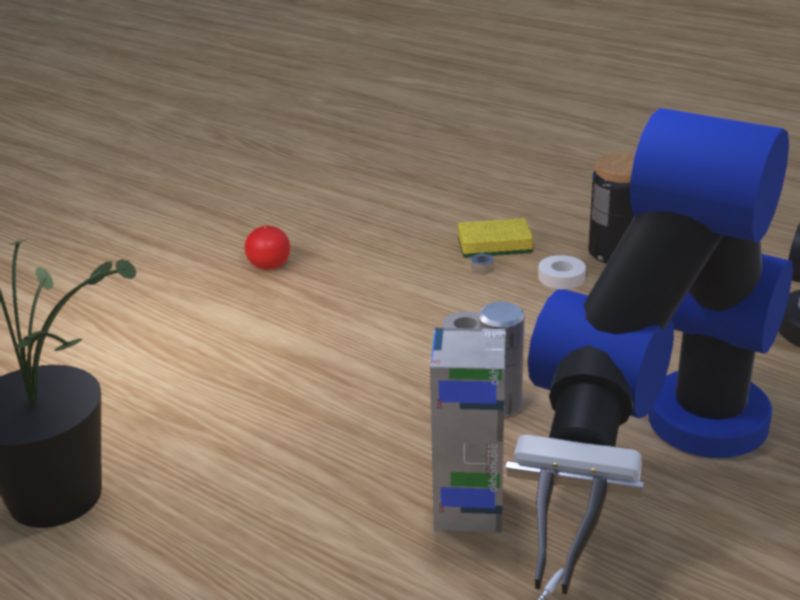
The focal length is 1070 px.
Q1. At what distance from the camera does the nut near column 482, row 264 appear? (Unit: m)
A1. 1.569

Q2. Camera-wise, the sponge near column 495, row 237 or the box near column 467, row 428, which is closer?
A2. box

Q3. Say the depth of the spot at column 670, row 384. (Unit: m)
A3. 1.263

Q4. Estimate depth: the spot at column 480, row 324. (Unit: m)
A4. 1.226

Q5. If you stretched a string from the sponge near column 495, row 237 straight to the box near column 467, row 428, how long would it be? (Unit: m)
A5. 0.624

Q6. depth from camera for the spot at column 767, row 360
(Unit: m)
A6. 1.360

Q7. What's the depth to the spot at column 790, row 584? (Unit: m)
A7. 1.031

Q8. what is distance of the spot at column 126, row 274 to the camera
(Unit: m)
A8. 1.073

